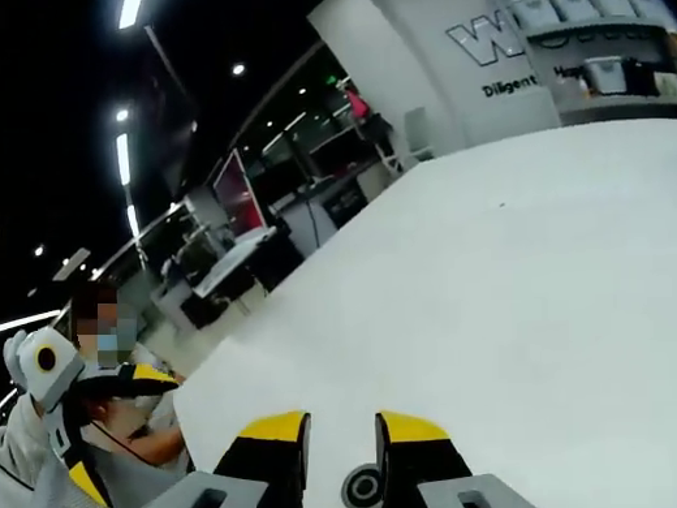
Assess if the spot at pixel column 184, row 223 is at a larger distance from the camera than the wheels at column 366, row 491.
A: No
B: Yes
B: Yes
Tell which is farther away: the spot at pixel column 173, row 381 or the spot at pixel column 409, row 379.
A: the spot at pixel column 409, row 379
B: the spot at pixel column 173, row 381
A: the spot at pixel column 409, row 379
What's the distance from my viewpoint to the spot at pixel column 257, row 239?
A: 11.4 centimetres
B: 21.1 centimetres
C: 39.3 centimetres
D: 73.1 centimetres
D: 73.1 centimetres
